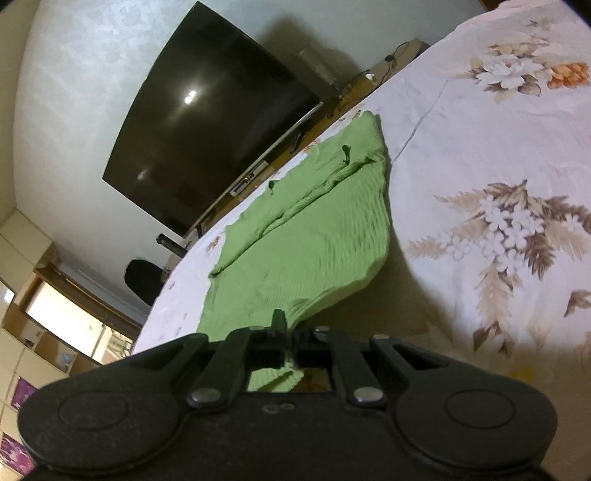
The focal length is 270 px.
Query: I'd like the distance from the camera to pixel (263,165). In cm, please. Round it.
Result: 129 centimeters.
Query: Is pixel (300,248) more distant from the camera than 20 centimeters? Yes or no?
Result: Yes.
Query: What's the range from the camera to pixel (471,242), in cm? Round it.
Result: 19 centimeters.
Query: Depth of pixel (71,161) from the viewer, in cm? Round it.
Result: 161 centimeters.
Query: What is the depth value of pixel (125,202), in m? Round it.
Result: 1.90 meters.
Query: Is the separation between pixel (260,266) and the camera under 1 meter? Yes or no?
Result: Yes.
